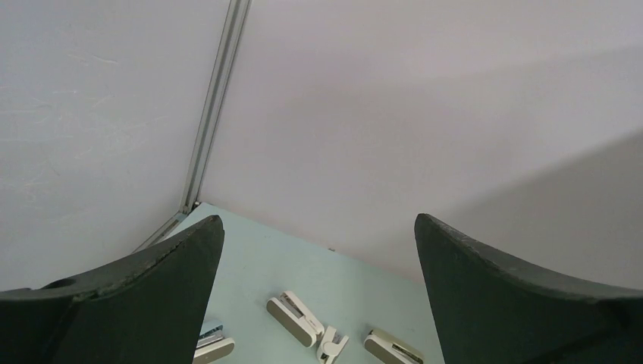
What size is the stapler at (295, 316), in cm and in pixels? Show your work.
Actual span ~ 10.0 cm
Edge pixels: (276, 297), (318, 340)
Apparent span = sqrt((318 - 276)**2 + (340 - 297)**2) = 60 px
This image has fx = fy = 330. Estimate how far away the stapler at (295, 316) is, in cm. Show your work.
Distance = focal length * actual span / apparent span = 330 * 10.0 / 60 = 55.0 cm
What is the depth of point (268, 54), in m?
0.67
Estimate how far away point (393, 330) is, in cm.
63.6
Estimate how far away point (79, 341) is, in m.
0.06
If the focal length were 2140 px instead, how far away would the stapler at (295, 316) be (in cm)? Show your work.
Distance = focal length * actual span / apparent span = 2140 * 10.0 / 60 = 356.7 cm
